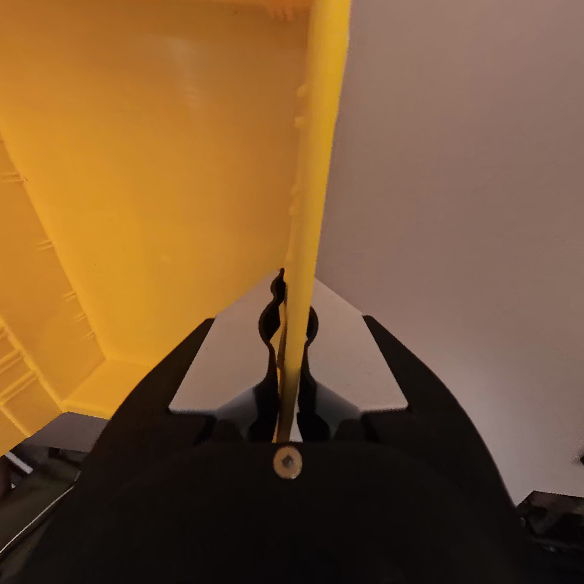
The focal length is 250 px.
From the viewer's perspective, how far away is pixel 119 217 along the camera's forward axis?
0.169 meters

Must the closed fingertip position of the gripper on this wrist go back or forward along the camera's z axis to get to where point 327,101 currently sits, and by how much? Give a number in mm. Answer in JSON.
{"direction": "back", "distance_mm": 97}

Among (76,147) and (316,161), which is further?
(76,147)

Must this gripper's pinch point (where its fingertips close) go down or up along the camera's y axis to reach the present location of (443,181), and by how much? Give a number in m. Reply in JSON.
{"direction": "up", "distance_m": 0.047}

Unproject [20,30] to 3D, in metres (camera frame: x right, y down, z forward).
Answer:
(-0.136, -0.131, 0.123)

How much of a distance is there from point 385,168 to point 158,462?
154 millimetres

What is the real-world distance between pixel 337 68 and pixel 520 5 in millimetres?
111

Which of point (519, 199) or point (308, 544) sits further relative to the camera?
point (519, 199)

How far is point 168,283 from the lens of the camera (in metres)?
0.191

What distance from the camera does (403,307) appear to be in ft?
0.585

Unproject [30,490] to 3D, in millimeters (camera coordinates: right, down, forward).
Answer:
(-451, 343, 422)

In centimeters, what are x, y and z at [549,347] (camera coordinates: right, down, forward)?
(18.9, 4.1, 17.9)

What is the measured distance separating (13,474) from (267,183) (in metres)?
0.722

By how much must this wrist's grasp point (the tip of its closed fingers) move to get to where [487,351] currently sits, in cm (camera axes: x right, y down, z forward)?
(15.2, 5.9, 3.5)

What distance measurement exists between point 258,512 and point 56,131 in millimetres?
216

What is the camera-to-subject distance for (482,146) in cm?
12.2

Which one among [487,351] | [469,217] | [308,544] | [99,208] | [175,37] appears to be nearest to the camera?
[308,544]

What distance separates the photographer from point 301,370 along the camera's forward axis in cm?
7.8

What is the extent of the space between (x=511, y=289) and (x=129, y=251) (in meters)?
0.267

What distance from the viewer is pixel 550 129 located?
4.54 inches

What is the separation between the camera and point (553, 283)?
6.08 inches

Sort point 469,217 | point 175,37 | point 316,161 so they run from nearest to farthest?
point 316,161 < point 175,37 < point 469,217

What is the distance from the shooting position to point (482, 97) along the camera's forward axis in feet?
0.370

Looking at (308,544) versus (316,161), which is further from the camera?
(316,161)

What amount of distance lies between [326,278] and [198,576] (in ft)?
0.500

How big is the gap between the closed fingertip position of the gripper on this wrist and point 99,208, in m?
0.138

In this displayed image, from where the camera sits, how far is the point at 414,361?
0.254 feet
